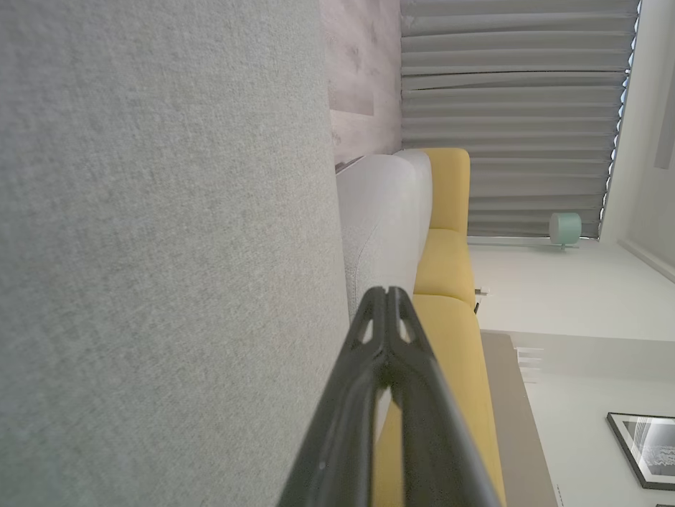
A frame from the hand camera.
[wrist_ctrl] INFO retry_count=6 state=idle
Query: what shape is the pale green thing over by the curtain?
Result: It looks like a short cylinder.
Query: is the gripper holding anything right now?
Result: no, nothing in the jaws
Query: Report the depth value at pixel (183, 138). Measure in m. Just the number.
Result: 0.15
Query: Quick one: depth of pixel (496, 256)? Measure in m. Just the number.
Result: 3.00
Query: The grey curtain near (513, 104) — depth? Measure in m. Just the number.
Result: 3.09
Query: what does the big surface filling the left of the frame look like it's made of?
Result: It looks like a woven grey fabric.
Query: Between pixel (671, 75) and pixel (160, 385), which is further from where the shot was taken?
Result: pixel (671, 75)
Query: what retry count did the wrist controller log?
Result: It logged a retry count of 6.
